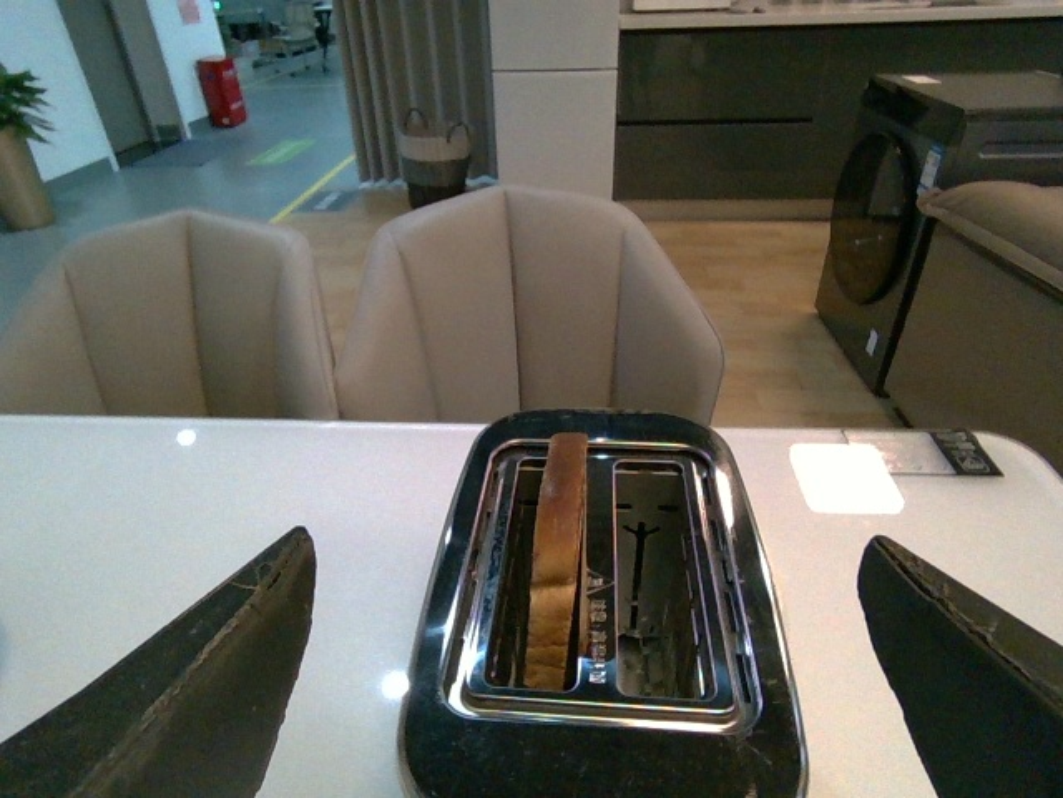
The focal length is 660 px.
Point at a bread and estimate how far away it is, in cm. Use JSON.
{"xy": [557, 557], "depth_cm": 27.4}
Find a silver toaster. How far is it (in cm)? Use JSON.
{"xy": [602, 732], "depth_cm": 23.8}
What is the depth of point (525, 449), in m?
0.384
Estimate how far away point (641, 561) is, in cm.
41.5
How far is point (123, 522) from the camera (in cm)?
62.5
